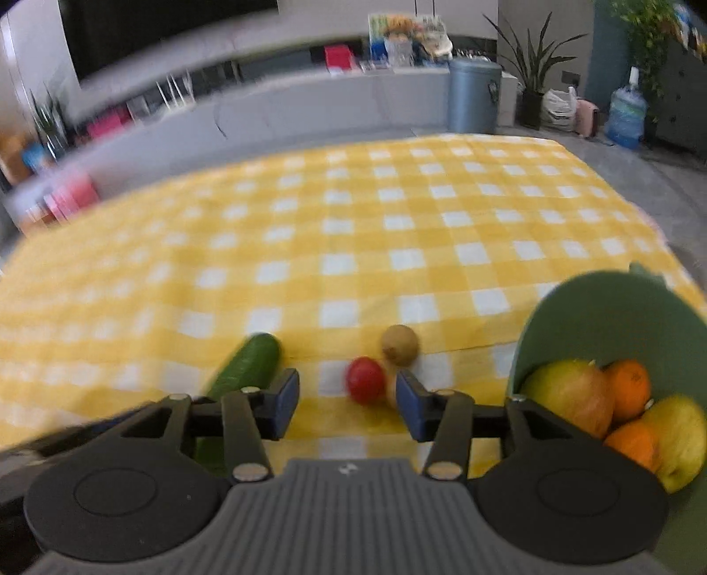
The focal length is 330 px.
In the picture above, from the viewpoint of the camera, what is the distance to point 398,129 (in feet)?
4.816

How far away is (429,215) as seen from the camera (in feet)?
1.074

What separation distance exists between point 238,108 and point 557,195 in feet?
4.843

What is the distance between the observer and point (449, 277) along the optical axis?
269 millimetres

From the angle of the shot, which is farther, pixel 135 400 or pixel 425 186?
pixel 425 186

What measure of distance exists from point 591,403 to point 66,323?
0.475 m

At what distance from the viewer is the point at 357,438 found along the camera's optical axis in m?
0.192

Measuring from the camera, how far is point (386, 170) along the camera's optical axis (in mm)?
397

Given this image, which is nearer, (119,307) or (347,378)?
(347,378)

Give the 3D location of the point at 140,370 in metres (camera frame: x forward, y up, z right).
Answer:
(0.226, -0.059, -0.169)

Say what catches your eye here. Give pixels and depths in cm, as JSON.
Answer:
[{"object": "green bowl", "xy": [618, 319], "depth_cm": 15.5}, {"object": "red tomato", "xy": [366, 380], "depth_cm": 19.4}]

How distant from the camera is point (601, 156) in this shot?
4.233ft

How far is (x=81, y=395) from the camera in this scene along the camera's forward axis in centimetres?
21.6

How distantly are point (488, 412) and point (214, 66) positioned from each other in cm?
193.0

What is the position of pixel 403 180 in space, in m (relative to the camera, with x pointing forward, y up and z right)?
(0.378, 0.140, 0.066)

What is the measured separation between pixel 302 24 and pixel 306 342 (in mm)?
1734

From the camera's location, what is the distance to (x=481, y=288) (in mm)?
259

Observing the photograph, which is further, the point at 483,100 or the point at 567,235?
the point at 483,100
